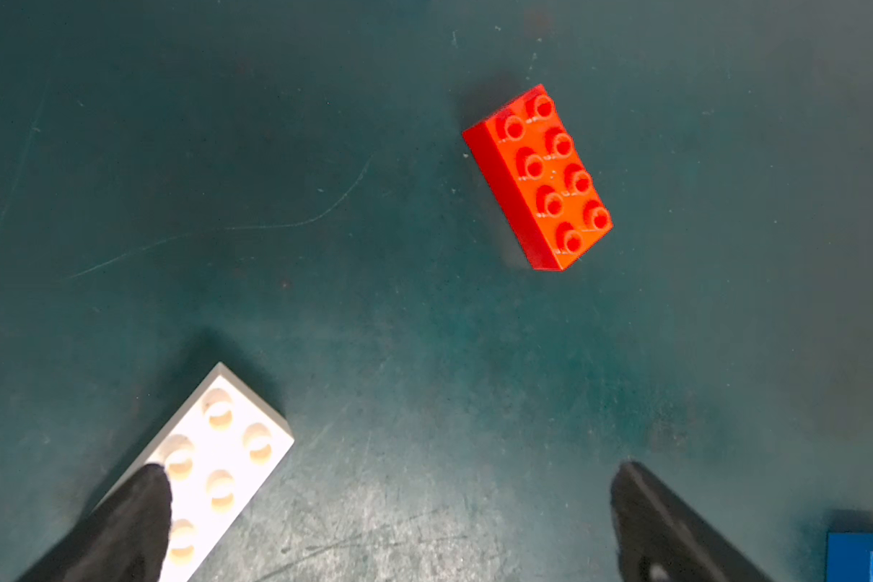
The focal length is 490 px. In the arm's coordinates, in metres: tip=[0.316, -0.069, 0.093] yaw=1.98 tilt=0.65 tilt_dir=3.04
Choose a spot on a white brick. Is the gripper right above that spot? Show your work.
White brick: pixel (229, 450)
Where the gripper would land: (312, 402)
Gap right in the image ≈ -0.029 m
Gap up in the image ≈ -0.006 m
Image right, in the arm's axes = (cos(yaw), sin(yaw)) = (cos(1.98), sin(1.98)) = (-0.398, 0.917)
Image up, in the arm's axes = (-sin(yaw), cos(yaw)) = (-0.917, -0.398)
Move = gap right * image right + gap up * image up = -0.029 * (-0.398, 0.917) + (-0.006) * (-0.917, -0.398) = (0.017, -0.024) m
Goal = tip + move = (0.316, -0.069) + (0.017, -0.024) = (0.333, -0.093) m
Distance to move = sqrt(0.017^2 + (-0.024)^2) = 0.029 m
Lined up (within 0.02 m)? 0.029 >= 0.02, so no
